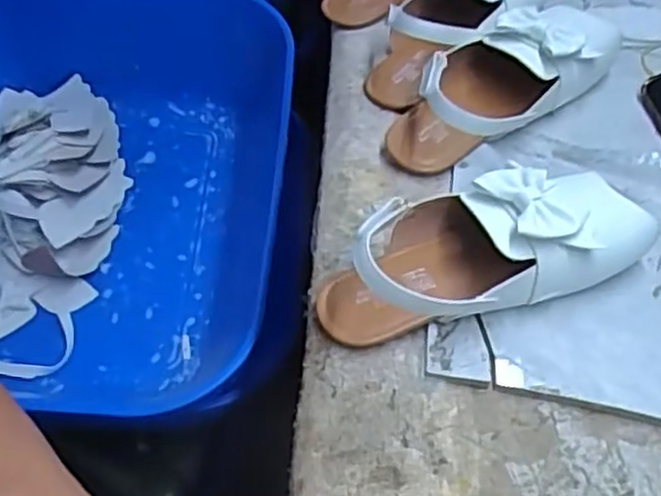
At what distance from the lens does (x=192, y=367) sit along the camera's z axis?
873 millimetres

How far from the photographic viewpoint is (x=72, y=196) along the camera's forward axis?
0.932 meters

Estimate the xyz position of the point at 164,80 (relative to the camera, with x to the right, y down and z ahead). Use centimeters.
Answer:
(-23.6, -23.8, 104.8)

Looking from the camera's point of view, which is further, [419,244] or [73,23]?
[73,23]

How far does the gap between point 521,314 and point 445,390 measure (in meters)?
0.071

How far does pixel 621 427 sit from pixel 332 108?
331mm

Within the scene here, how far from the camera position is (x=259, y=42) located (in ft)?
3.215

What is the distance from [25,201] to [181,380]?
0.294 metres

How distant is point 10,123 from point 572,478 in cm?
85.0

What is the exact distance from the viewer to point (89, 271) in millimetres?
920

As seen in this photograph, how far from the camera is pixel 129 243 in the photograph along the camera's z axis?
0.962m

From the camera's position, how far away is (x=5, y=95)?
1.031 m

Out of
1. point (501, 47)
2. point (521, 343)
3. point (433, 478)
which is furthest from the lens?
point (501, 47)

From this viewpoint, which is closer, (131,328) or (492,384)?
(492,384)

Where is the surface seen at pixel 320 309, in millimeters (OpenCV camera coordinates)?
(-6, 39, 470)

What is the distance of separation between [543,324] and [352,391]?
12.5 cm

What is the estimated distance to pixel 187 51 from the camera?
1.019 metres

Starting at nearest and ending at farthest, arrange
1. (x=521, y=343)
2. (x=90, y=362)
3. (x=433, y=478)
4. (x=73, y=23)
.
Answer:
(x=433, y=478) → (x=521, y=343) → (x=90, y=362) → (x=73, y=23)

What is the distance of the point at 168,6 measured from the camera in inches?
38.74

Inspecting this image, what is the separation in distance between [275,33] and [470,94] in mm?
445

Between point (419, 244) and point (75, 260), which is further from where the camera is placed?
point (75, 260)

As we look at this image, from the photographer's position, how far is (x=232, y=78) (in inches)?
40.36

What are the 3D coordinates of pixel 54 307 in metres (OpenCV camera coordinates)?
(-0.337, 0.073, 0.901)
